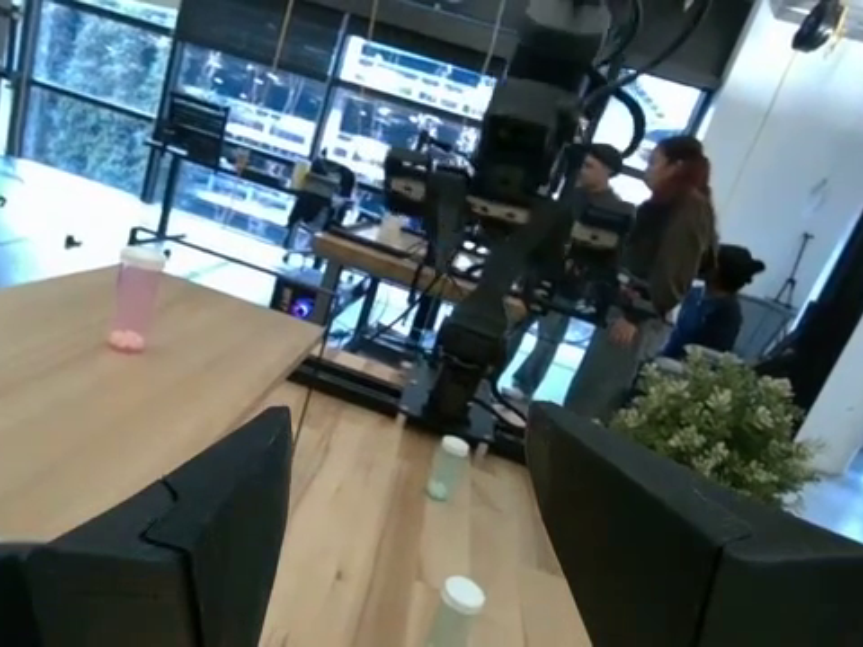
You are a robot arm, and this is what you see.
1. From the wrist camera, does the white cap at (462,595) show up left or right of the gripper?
Right for the white cap at (462,595).
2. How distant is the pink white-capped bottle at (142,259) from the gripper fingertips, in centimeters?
About 27.0 cm straight-line.
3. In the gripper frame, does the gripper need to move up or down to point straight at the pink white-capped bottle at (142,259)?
Move the gripper down.
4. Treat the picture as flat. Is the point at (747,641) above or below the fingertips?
The point at (747,641) appears below the fingertips in the picture.
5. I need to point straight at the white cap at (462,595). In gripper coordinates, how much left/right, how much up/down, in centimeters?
The gripper should go 5.8 cm to the right and 23.0 cm down.
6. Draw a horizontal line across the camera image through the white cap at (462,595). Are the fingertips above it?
Yes.
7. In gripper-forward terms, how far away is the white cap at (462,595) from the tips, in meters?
0.193 m more.
